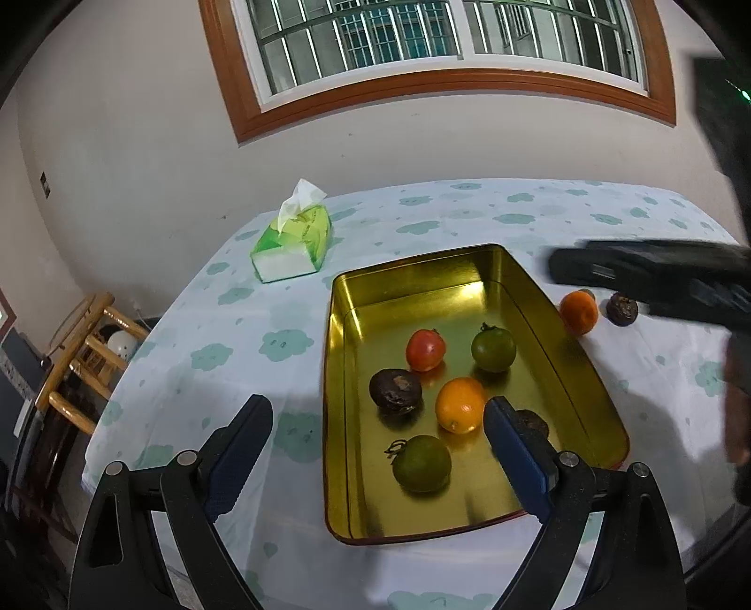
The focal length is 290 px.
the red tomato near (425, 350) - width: 3.3 centimeters
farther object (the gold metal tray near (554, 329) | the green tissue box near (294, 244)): the green tissue box
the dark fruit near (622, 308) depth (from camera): 20.6 centimeters
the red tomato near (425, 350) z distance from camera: 22.3 centimeters
